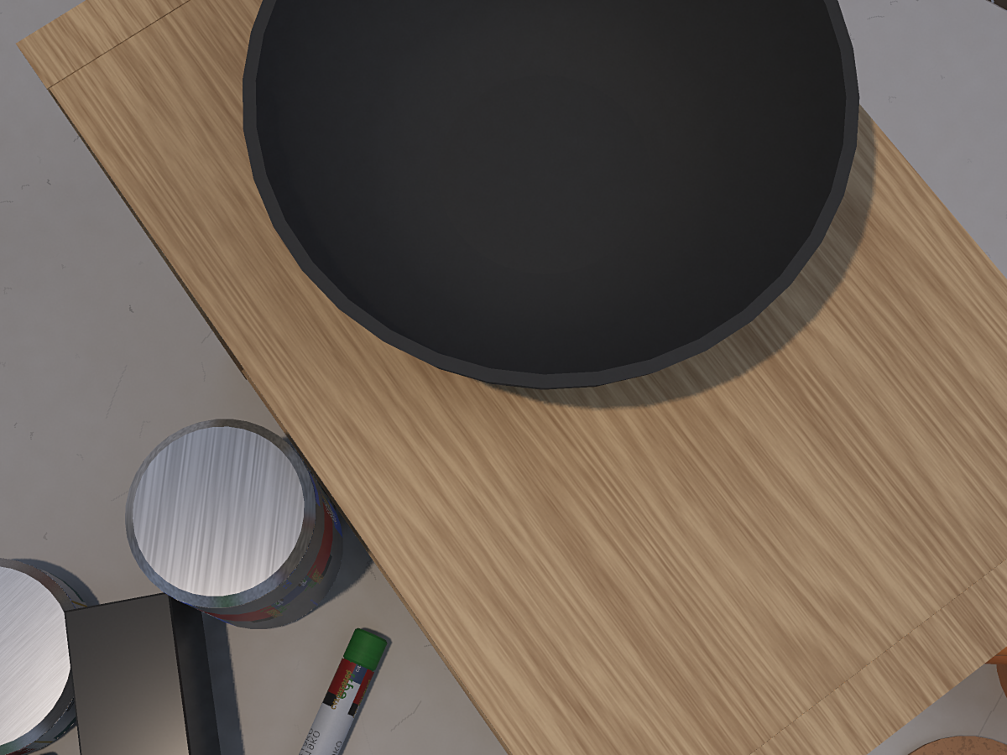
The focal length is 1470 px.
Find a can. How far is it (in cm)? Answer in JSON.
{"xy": [233, 524], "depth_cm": 56.4}
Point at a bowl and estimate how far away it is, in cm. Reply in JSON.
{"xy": [550, 170], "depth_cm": 37.8}
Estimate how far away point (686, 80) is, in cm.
37.8
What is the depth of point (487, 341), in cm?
35.1
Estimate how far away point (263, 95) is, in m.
0.334
